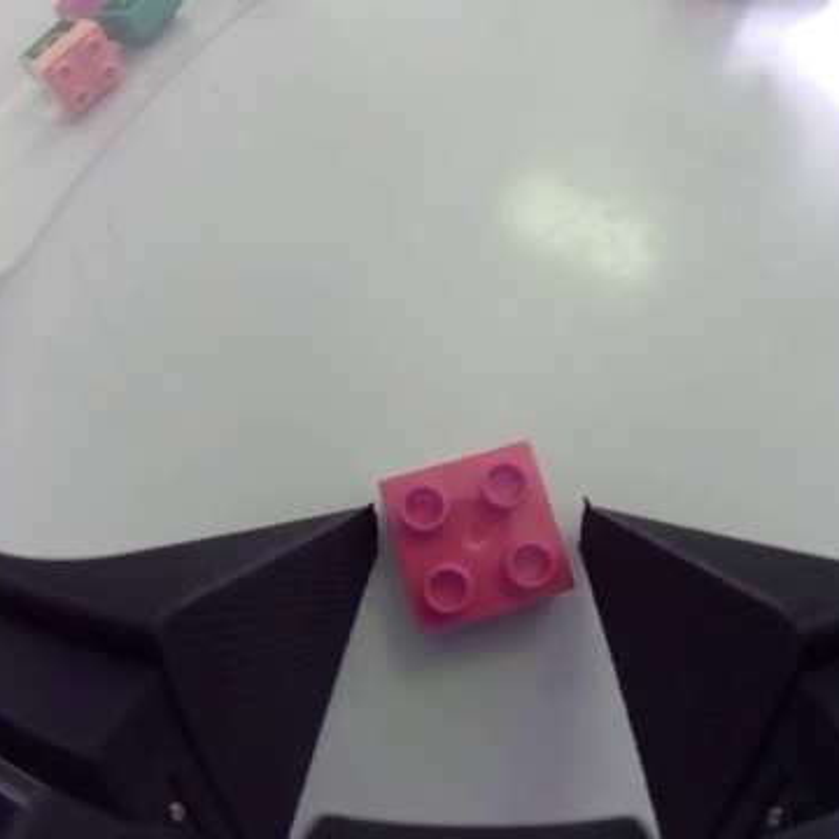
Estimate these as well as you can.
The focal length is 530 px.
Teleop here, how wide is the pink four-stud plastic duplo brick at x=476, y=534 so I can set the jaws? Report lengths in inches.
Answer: 1.2 in
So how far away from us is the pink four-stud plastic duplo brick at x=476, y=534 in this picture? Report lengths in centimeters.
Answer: 10.1 cm
